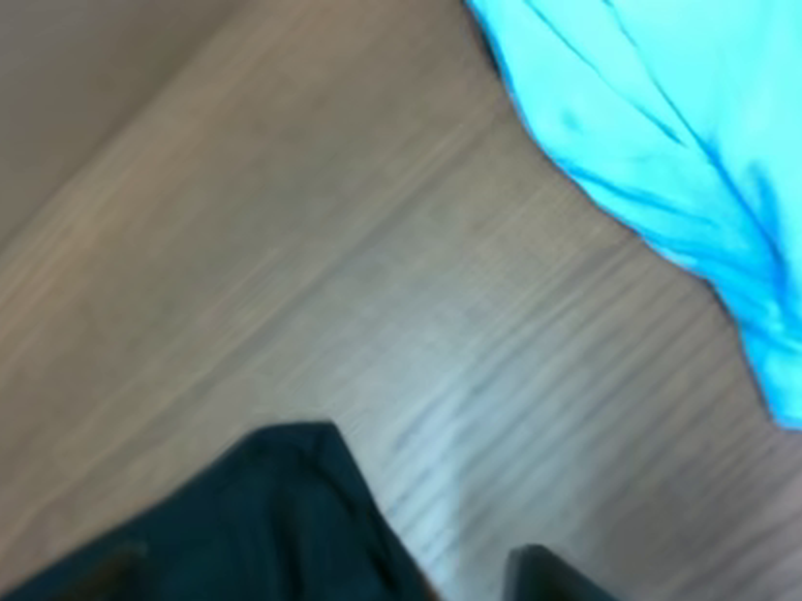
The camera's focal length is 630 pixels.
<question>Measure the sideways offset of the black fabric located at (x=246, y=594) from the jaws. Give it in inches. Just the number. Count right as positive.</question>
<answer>-1.7</answer>
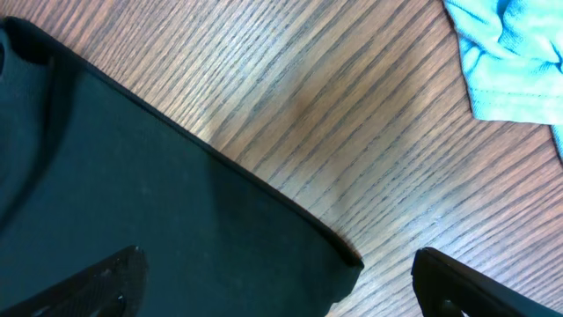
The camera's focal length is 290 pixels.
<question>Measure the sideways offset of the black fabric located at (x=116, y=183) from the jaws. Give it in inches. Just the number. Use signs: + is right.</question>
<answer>-4.3</answer>
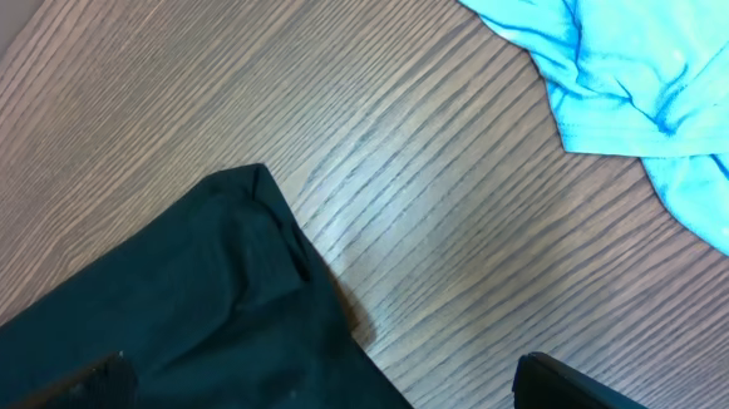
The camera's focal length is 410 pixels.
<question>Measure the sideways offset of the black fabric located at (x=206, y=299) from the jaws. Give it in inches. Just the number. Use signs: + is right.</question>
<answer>-3.4</answer>
